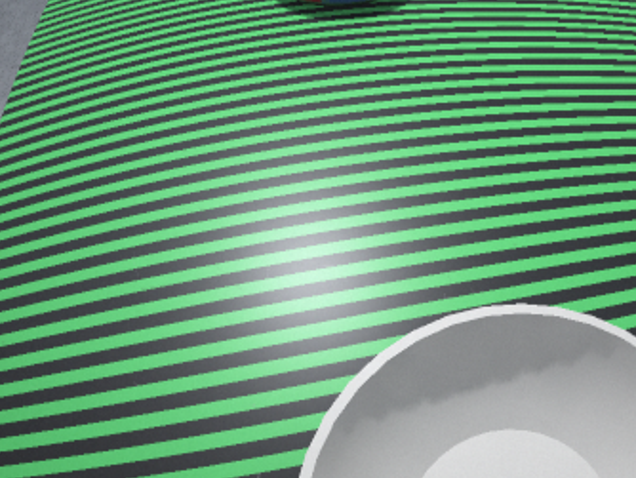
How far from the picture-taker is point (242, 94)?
0.255 meters

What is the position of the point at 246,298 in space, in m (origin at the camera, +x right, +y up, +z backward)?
(-0.026, -0.021, -0.192)

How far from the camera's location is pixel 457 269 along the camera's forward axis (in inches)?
7.62

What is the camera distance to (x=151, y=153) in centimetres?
23.7

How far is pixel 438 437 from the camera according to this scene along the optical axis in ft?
0.500

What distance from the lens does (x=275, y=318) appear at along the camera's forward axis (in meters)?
0.187

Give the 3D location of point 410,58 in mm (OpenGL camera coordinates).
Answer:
(45, 94, -265)

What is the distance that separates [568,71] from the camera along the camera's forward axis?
0.851 feet

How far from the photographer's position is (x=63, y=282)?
20.2 cm

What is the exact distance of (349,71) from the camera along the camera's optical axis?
260mm

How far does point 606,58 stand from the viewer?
26.8 centimetres
